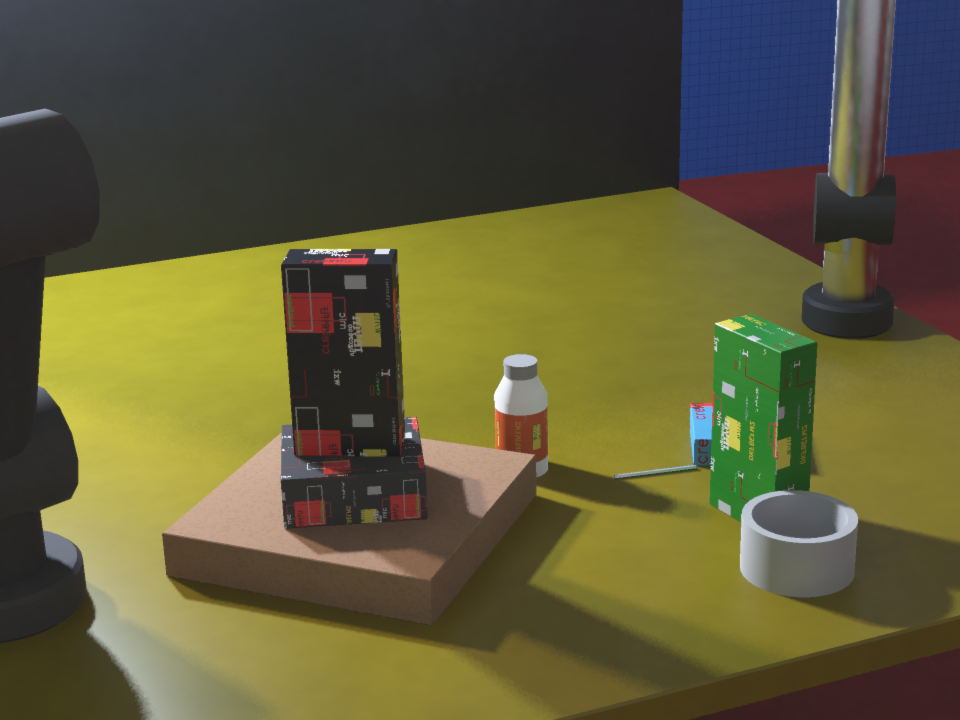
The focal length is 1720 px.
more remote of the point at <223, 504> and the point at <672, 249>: The point at <672, 249>.
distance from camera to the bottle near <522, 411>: 1.5m.
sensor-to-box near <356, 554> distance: 1.3m.
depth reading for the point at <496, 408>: 1.5m.
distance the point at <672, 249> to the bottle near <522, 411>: 0.7m.
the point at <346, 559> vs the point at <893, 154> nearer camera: The point at <346, 559>.
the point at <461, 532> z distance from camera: 1.4m.
